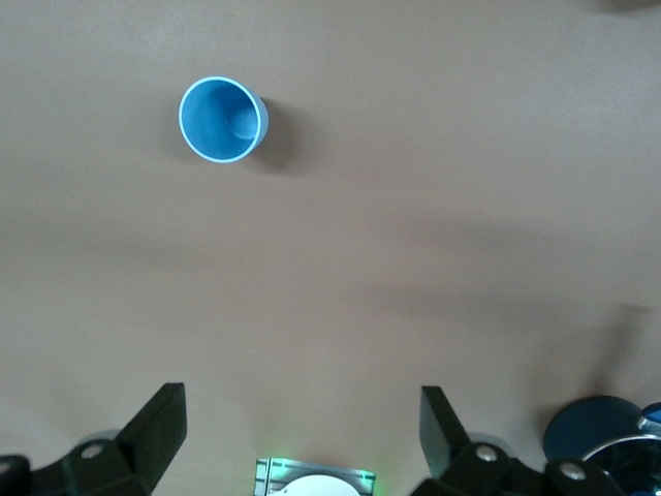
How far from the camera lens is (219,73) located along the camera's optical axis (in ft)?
1.512

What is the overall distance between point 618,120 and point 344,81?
32.2cm

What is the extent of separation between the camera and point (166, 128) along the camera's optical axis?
48.3cm

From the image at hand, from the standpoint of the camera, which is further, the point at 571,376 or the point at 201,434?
the point at 201,434

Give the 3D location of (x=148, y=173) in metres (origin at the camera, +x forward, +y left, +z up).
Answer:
(0.501, 0.233, 0.096)

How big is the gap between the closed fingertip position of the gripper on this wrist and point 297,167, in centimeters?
36.7

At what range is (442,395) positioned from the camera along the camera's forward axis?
0.139 metres

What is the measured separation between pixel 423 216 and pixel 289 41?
0.851 ft

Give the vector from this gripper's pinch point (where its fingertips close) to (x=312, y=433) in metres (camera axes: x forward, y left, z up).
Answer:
(0.463, 0.022, -0.230)

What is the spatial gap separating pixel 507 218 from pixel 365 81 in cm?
24.5

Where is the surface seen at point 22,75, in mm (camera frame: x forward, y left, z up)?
(469, 368, 206)

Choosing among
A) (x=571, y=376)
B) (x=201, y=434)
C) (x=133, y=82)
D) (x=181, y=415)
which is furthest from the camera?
(x=201, y=434)

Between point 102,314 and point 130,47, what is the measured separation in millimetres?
360

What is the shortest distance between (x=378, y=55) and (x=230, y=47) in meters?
0.168

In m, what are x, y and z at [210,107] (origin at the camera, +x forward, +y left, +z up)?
(0.434, 0.134, 0.155)

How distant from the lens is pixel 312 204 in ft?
1.664

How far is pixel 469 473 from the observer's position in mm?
96

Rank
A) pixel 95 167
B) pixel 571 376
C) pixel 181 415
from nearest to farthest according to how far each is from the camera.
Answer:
pixel 181 415, pixel 95 167, pixel 571 376

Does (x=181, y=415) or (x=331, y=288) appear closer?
(x=181, y=415)

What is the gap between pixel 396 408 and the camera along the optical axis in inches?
23.87

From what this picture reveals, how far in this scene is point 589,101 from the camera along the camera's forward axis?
1.497 ft

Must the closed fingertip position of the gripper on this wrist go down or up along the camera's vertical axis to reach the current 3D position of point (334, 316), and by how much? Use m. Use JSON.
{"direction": "down", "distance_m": 0.034}

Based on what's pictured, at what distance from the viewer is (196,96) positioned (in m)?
0.388

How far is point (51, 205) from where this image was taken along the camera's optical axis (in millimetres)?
519

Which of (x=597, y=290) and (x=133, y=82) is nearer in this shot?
(x=133, y=82)

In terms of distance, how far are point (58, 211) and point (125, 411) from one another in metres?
0.326

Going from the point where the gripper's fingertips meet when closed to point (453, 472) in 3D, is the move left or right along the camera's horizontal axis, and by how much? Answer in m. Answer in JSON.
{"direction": "right", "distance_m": 0.040}
